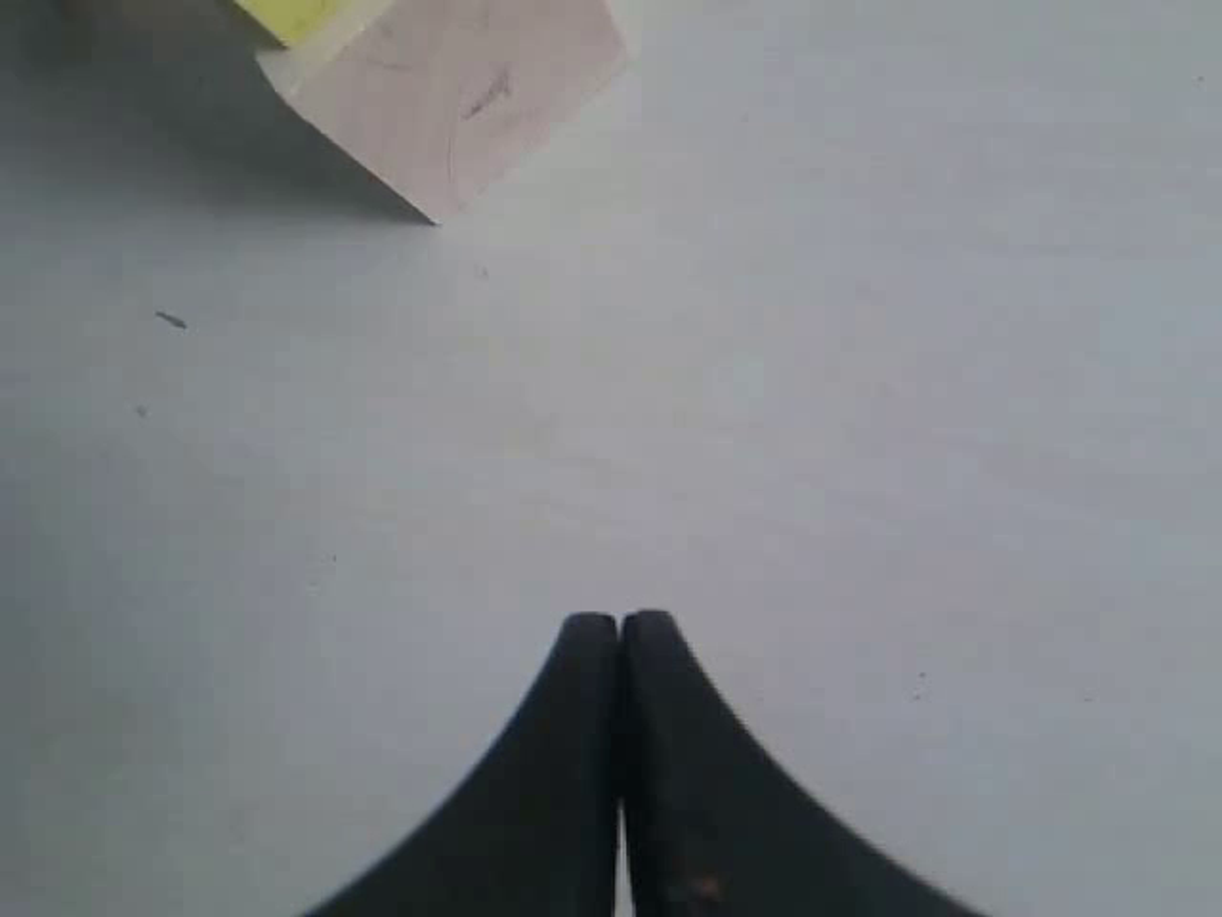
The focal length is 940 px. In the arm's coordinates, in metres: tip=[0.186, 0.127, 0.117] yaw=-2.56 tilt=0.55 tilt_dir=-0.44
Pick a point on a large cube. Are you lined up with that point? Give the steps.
Large cube: at (468, 86)
Spot straight below the gripper: (760, 603)
Error right in the picture: about -0.074 m
Error up in the picture: about 0.136 m
Picture right, in the arm's axes = (cos(yaw), sin(yaw)) = (cos(-2.56), sin(-2.56)) = (-0.836, -0.549)
Picture up, in the arm's axes = (-sin(yaw), cos(yaw)) = (0.549, -0.836)
Move = error right * picture right + error up * picture up = -0.074 * (-0.836, -0.549) + 0.136 * (0.549, -0.836) = (0.137, -0.073) m
Goal = tip + move = (0.186, 0.127) + (0.137, -0.073) = (0.323, 0.054) m
Length of the move = sqrt(0.137^2 + (-0.073)^2) = 0.155 m
Lined up (within 0.02 m)? 0.155 >= 0.02, so no
